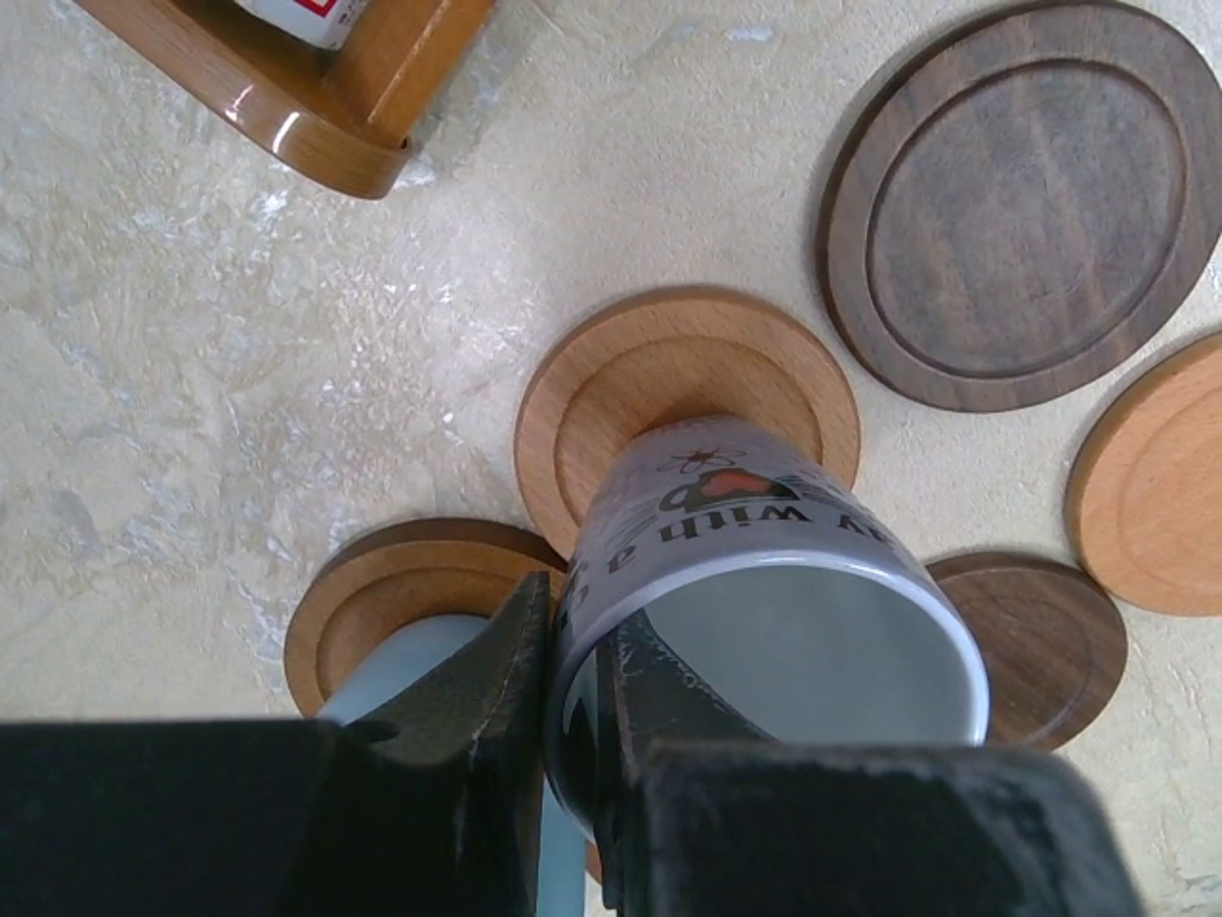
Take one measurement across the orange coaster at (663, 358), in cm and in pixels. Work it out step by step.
True size ~ 8.3 cm
Opposite edges: (516, 447), (836, 367)
Size in pixels = sqrt((836 - 516)**2 + (447 - 367)**2) = 330 px
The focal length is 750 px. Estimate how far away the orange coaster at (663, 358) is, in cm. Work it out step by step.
Depth = focal length * true size / size in pixels = 750 * 8.3 / 330 = 18.9 cm
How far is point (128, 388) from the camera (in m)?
0.195
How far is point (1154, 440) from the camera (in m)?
0.190
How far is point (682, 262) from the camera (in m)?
0.177
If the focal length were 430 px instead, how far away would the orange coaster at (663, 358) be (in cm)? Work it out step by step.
Depth = focal length * true size / size in pixels = 430 * 8.3 / 330 = 10.8 cm
